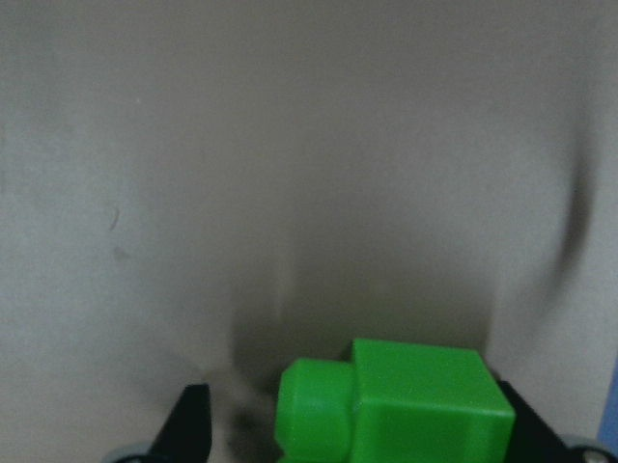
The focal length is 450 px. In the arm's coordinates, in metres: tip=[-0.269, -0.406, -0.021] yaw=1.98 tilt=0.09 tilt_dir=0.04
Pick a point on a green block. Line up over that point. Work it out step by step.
Green block: pixel (407, 402)
Going straight down, the gripper lands at: (344, 393)
Offset right in the image ≈ 0.013 m
Offset up in the image ≈ 0.024 m, ignoring height (the point only appears below the landing spot because of the viewpoint)
Image right, in the arm's axes = (cos(yaw), sin(yaw)) = (cos(1.98), sin(1.98)) = (-0.398, 0.917)
Image up, in the arm's axes = (-sin(yaw), cos(yaw)) = (-0.917, -0.398)
Move = offset right · image right + offset up · image up = 0.013 · (-0.398, 0.917) + 0.024 · (-0.917, -0.398) = (-0.027, 0.002) m
New position = tip + move = (-0.269, -0.406) + (-0.027, 0.002) = (-0.296, -0.404) m
Distance to move = √((-0.027)² + 0.002²) = 0.027 m
Lined up to begin with (within 0.02 m)? 0.027 ≥ 0.02, so no
